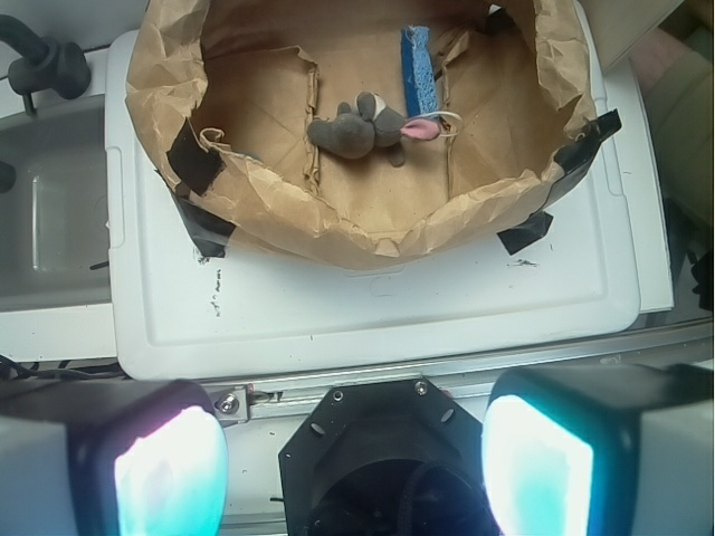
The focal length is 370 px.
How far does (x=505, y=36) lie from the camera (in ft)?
0.877

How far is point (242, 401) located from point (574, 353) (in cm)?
24.9

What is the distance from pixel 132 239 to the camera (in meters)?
0.284

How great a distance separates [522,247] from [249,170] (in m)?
0.210

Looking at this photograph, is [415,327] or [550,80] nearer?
[550,80]

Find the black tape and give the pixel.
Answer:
(201, 223)

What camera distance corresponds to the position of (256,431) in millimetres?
273

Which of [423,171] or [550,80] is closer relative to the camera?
[550,80]

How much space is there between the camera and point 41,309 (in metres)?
0.292

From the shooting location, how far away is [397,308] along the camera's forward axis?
274 millimetres

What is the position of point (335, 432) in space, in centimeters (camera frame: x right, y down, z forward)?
(-0.3, 10.9, 24.9)

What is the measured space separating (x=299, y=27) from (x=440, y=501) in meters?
0.336

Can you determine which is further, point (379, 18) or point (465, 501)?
point (379, 18)

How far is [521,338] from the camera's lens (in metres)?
0.270

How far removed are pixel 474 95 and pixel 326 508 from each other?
29.9 cm

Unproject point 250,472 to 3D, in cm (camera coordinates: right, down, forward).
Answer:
(-6.7, 15.0, 27.2)

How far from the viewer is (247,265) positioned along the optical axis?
0.279 meters

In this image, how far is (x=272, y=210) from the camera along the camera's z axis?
0.530 feet

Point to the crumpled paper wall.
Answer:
(369, 229)
